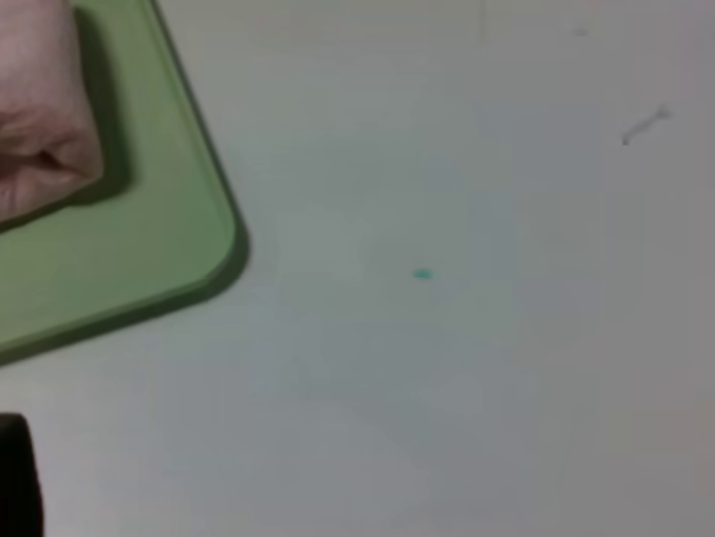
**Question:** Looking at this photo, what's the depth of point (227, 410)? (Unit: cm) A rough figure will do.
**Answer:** 36

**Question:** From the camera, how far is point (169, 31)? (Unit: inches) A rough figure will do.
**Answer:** 19

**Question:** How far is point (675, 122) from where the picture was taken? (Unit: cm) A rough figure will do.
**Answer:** 44

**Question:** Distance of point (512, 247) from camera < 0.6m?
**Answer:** yes

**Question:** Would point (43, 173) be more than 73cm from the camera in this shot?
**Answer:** no

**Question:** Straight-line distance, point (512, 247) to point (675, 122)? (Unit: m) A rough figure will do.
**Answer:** 0.12

